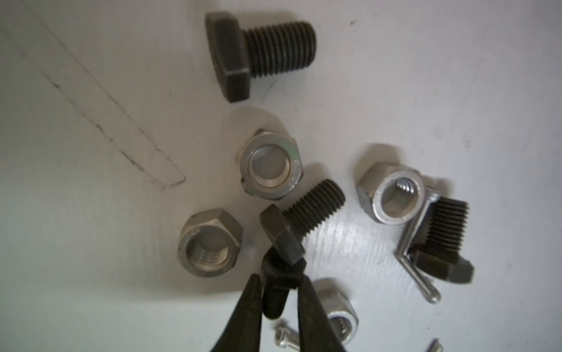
Prompt: i need the depth for the bent silver pin at pixel x=408, y=239
Response: ~0.100 m

Prompt: Can you tell how far the small black screw at pixel x=275, y=292 is from the camera?
Response: ~0.088 m

Prompt: How far into the scene is the spot at pixel x=106, y=87, counting from the camera?
Response: ~0.071 m

Prompt: How far away does the spot at pixel x=418, y=109 sit from the point where this was shot?
Response: ~0.086 m

Prompt: How far is the spot at pixel x=339, y=63 from where the picture was taken?
Response: ~0.078 m

Prompt: Pick the nearer of the spot at pixel x=54, y=189 and the spot at pixel x=370, y=337.
Response: the spot at pixel x=54, y=189

Prompt: How far into the scene is the spot at pixel x=97, y=124, counting from the camera?
Response: ~0.074 m

